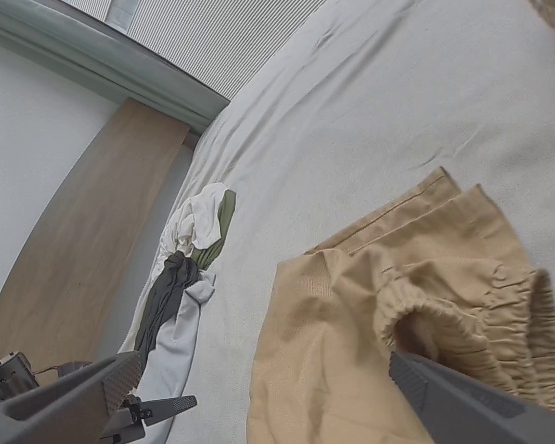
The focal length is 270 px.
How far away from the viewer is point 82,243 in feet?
2.897

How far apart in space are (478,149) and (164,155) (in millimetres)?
1309

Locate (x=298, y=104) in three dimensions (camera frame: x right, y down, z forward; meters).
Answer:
(0.043, -0.232, 0.509)

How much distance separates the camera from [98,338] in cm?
79.1

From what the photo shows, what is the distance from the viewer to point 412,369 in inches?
3.02

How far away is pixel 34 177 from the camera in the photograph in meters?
0.865

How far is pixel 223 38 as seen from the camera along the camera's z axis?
1.079m

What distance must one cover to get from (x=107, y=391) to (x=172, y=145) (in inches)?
54.91

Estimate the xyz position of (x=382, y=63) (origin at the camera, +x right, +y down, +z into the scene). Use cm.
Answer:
(15.3, -22.5, 34.0)

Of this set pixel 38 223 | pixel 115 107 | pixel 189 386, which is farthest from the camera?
pixel 115 107

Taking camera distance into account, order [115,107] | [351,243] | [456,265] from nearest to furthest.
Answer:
[456,265] → [351,243] → [115,107]

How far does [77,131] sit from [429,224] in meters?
1.434

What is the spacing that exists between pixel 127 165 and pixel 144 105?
1.338ft

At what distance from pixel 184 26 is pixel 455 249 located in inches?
54.66

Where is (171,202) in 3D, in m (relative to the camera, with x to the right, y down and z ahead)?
(-0.499, -0.091, 1.217)

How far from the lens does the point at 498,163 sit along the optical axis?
16.4cm

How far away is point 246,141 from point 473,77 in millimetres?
532

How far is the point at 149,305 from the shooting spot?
23.32 inches

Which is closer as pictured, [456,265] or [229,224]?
[456,265]

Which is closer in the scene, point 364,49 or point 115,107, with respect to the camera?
point 364,49

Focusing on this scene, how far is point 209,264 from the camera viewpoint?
53.1 centimetres

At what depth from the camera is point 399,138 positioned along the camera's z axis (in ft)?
0.860
